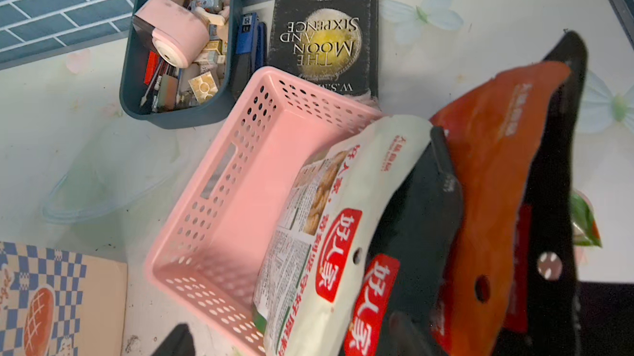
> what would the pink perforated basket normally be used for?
It is normally used for holding and organizing small household items.
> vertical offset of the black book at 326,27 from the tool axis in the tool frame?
In the wrist camera image, the vertical offset of the black book at 326,27 from the gripper's pointing line is 1.2 inches up.
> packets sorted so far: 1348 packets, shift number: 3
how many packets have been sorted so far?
1348 packets
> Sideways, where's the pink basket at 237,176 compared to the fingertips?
The lateral move that lines the hand up with the pink basket at 237,176 is 2.7 inches to the left.
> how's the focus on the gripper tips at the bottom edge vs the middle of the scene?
The dark tips at the bottom edge look blurry, while the middle of the scene is reasonably sharp.
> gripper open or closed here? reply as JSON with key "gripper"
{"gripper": "open"}
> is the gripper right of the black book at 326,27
no
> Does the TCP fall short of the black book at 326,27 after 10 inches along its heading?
yes
